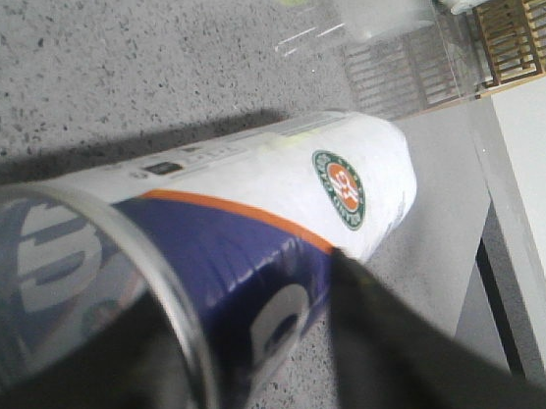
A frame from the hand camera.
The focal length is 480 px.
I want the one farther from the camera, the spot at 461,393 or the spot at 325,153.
spot at 325,153
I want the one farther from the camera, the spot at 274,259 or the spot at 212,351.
spot at 274,259
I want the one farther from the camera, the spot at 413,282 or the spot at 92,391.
spot at 413,282
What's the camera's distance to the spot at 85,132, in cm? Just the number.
17.0
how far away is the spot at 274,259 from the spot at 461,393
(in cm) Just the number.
5.6
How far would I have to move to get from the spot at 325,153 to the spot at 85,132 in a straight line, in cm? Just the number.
8.5
